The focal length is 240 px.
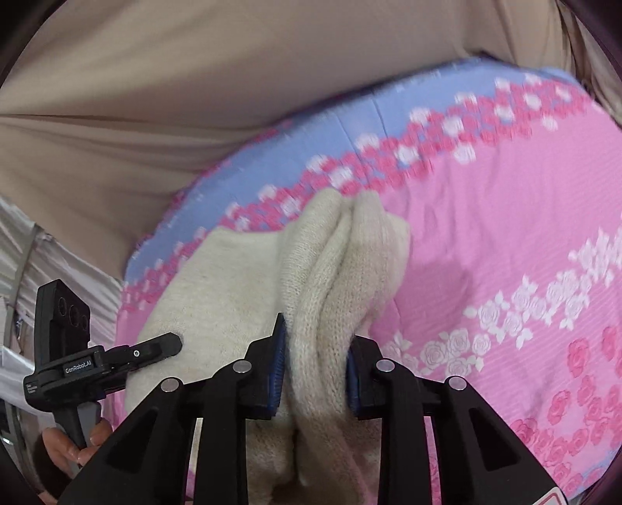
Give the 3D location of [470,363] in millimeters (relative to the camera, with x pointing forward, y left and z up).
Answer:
(182, -154, -104)

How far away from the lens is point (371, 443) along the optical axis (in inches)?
3.28

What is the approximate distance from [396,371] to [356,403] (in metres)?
0.019

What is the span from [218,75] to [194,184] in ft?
1.335

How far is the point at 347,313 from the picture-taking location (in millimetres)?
108

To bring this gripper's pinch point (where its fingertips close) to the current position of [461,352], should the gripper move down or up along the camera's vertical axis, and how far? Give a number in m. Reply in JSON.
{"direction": "down", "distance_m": 0.057}

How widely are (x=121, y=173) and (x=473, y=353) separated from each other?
3.007 feet

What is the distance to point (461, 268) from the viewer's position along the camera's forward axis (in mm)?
225

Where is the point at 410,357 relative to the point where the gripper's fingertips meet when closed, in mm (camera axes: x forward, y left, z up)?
(87, -97, -65)

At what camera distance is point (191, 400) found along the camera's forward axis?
65mm

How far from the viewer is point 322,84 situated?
0.407 m

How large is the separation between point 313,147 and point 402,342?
0.383 metres

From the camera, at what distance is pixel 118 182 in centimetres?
54.8

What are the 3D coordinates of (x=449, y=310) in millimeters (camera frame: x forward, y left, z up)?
(215, -140, -54)

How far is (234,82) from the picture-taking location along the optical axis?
0.367 meters

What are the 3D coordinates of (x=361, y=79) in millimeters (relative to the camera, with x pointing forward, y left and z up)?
(393, -98, 383)

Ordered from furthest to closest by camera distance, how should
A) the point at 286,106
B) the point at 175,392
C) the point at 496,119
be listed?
the point at 286,106, the point at 496,119, the point at 175,392

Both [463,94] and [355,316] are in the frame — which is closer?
[355,316]

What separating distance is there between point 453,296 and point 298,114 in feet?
1.731

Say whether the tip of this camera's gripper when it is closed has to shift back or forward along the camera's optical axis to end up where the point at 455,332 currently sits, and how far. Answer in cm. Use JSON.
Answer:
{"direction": "forward", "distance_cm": 7.4}

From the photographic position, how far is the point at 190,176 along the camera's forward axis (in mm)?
647

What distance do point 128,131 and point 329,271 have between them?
669 millimetres

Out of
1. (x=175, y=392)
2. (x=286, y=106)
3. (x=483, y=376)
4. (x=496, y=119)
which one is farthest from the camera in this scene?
(x=286, y=106)

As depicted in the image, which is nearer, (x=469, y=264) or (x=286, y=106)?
(x=469, y=264)

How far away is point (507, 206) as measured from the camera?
0.216 meters

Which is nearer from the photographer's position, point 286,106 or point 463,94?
point 463,94

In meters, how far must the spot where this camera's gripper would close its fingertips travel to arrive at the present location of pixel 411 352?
0.146
